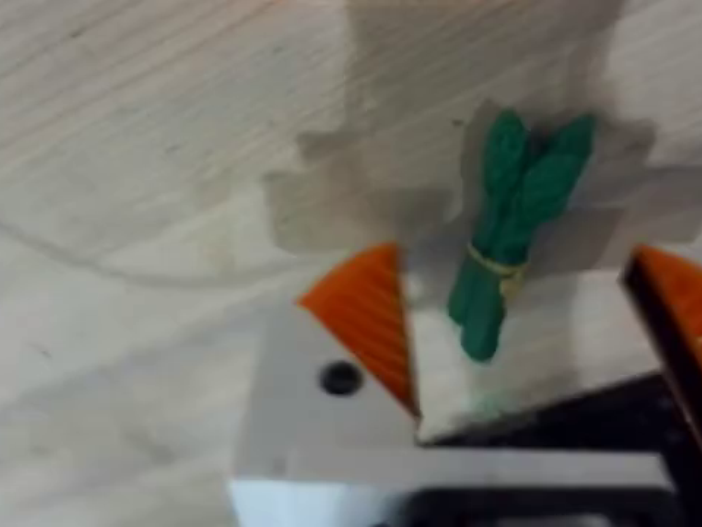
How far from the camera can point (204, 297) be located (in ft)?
0.70

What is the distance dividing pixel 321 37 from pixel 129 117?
64 mm

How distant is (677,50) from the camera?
0.481 ft

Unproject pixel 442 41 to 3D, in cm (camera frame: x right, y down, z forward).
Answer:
(2.6, -6.3, 15.0)

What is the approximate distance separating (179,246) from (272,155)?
52 millimetres

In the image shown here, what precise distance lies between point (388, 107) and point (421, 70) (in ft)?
0.05

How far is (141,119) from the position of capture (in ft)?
0.55

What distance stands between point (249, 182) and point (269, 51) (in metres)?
0.04

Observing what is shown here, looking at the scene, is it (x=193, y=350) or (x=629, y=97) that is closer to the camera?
(x=629, y=97)

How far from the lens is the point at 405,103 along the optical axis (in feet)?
0.53

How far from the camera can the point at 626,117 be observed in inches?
6.32

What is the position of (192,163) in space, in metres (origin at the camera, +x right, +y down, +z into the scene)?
(-0.051, -0.032, 0.176)

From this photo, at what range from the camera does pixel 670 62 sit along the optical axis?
0.489ft

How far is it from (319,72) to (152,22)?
0.152 feet

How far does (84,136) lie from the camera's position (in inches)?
6.74

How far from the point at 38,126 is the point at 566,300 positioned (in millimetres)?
195

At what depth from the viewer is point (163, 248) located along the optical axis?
0.20m

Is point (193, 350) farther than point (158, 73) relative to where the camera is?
Yes

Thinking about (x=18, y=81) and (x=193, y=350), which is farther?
(x=193, y=350)

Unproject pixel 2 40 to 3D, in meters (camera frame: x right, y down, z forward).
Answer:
(-0.096, -0.061, 0.154)

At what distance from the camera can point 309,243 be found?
7.69 inches
